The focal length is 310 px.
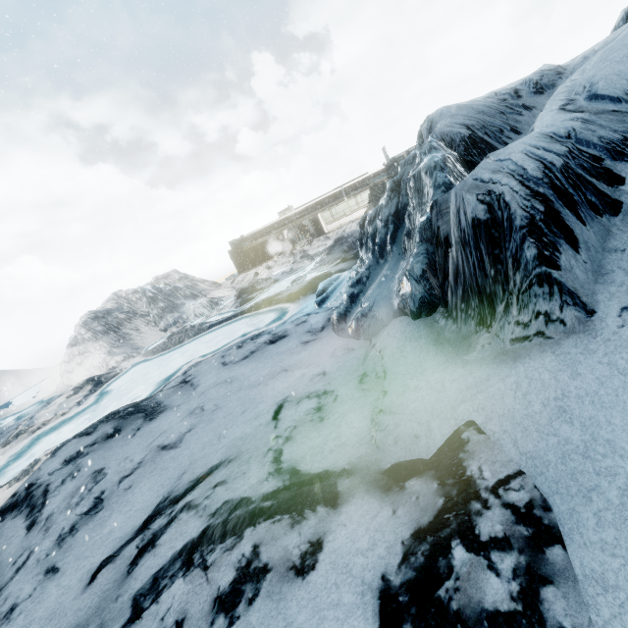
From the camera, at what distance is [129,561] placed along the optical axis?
5.25 metres

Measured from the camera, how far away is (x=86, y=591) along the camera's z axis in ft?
17.0

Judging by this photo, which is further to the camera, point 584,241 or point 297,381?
point 297,381

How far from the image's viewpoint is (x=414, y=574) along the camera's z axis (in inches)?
121

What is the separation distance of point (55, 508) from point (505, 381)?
10.7m

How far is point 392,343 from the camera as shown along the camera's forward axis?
7.60 meters

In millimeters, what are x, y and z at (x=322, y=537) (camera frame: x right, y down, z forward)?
(104, 2792, 3928)

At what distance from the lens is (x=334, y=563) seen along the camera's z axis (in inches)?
141

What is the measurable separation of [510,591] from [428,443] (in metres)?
1.90

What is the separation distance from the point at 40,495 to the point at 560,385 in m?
12.7

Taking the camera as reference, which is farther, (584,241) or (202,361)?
(202,361)

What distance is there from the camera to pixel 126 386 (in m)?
19.8

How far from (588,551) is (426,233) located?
600cm

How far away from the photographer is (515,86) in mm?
10219

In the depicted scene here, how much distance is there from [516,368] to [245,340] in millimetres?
12610

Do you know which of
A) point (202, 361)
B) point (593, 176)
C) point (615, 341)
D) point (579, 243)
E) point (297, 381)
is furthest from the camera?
point (202, 361)

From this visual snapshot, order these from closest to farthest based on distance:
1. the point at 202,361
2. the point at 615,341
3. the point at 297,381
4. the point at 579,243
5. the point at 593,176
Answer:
1. the point at 615,341
2. the point at 579,243
3. the point at 593,176
4. the point at 297,381
5. the point at 202,361

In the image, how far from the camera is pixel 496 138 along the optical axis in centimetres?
856

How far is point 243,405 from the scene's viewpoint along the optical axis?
9.01m

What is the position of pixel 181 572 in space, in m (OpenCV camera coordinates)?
(-1.79, 3.48, 4.23)

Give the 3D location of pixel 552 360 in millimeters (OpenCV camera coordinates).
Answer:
(2989, 583, 3928)

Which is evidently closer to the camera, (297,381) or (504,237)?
(504,237)

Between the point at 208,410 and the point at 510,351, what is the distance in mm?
8293
